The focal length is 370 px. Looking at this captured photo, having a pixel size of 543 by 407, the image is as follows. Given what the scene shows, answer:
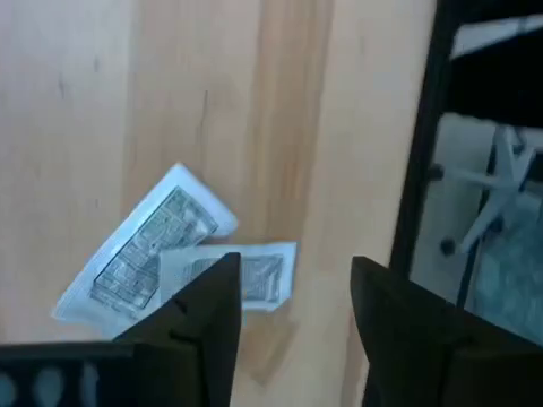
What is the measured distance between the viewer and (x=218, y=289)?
81mm

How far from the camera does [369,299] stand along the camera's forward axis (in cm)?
9.1

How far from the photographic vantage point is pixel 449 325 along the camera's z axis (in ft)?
0.217

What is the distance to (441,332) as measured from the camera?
0.064m

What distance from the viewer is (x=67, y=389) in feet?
0.119

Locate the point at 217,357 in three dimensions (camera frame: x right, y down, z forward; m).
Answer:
(-0.011, 0.031, 0.073)

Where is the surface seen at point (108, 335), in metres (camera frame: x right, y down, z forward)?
(-0.059, 0.048, 0.130)

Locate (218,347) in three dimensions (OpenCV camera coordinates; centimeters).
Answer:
(-1.1, 2.9, 7.4)

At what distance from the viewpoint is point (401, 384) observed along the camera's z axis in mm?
76

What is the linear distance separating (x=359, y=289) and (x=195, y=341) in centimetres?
5.3

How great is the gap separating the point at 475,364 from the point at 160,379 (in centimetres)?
4.5

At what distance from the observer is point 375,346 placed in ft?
0.292

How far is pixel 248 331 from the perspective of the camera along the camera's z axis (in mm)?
172

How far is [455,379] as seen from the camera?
0.058 metres
